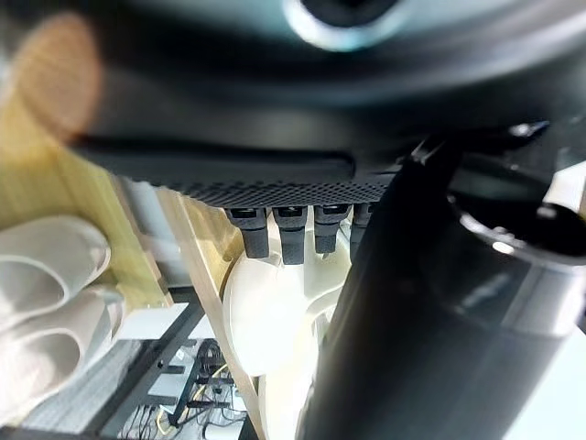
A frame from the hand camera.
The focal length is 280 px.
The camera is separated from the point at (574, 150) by 2.2 in.
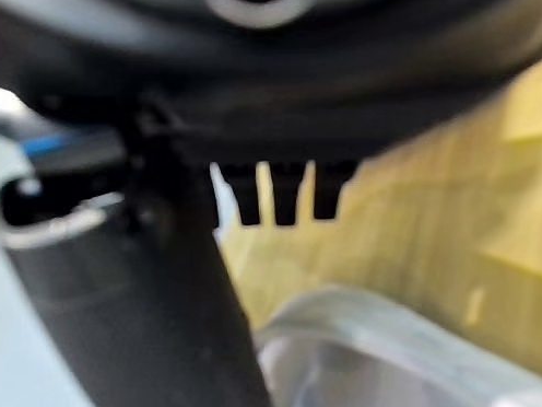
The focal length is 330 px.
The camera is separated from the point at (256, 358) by 3.1 in.
